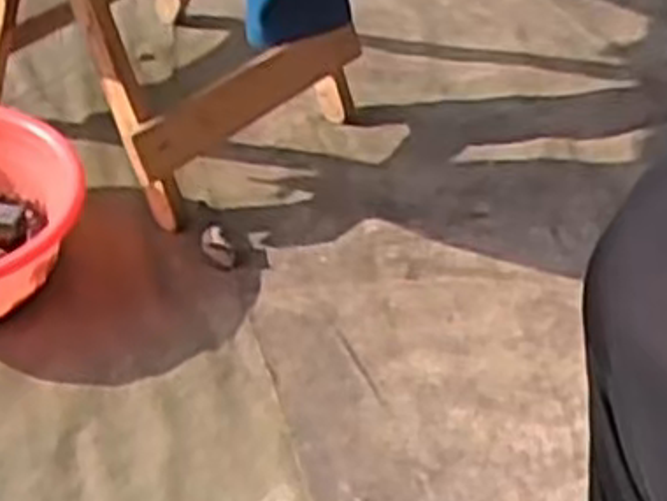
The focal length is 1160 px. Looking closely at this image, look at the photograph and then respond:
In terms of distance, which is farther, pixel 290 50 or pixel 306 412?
pixel 290 50

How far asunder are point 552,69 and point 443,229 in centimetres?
31.7

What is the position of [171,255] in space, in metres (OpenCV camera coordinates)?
(-0.151, 0.005, 1.076)

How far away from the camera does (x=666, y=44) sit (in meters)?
1.39

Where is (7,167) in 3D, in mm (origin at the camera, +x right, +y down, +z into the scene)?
(-299, -76, 1057)

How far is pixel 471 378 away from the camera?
38.47 inches

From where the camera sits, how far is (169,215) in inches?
42.64

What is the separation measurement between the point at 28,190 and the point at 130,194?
0.09 m

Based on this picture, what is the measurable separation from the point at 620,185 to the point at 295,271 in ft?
1.16

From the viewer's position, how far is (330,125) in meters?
1.24

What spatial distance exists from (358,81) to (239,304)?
0.38 m

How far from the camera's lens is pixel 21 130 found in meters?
1.03

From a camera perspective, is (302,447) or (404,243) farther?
(404,243)

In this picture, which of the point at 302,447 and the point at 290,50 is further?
the point at 290,50

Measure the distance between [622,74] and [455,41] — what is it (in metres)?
0.22

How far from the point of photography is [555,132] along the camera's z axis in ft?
4.11

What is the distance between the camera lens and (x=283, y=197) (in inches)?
45.79

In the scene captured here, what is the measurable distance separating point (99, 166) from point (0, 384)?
30.8cm

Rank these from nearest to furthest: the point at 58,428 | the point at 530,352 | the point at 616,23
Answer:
1. the point at 58,428
2. the point at 530,352
3. the point at 616,23

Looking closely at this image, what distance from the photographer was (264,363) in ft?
3.19

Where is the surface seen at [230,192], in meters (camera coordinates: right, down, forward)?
(-0.103, -0.058, 1.164)

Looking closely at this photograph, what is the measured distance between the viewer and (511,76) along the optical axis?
1.33m

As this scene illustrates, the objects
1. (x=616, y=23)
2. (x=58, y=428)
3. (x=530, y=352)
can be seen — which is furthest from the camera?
(x=616, y=23)
